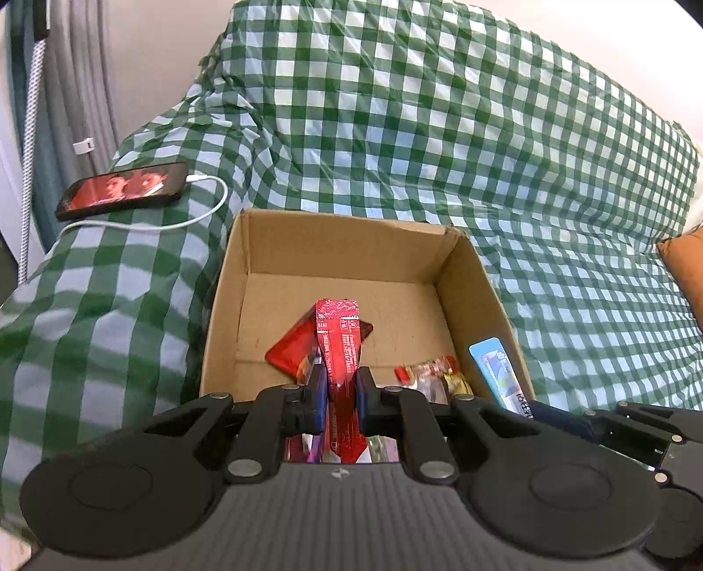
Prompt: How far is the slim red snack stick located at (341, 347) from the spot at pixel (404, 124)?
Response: About 55.0 cm.

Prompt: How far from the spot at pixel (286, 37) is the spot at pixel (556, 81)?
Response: Best guess: 56.7 cm.

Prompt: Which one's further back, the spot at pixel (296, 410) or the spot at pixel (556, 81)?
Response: The spot at pixel (556, 81) is deeper.

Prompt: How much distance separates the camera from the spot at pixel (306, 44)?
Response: It's about 45.8 cm away.

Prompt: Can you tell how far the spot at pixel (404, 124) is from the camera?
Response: Estimated at 55.8 cm.

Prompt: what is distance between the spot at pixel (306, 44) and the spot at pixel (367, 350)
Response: roughly 52.7 cm

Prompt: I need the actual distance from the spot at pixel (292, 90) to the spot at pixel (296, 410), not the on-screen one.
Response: About 58.5 cm.

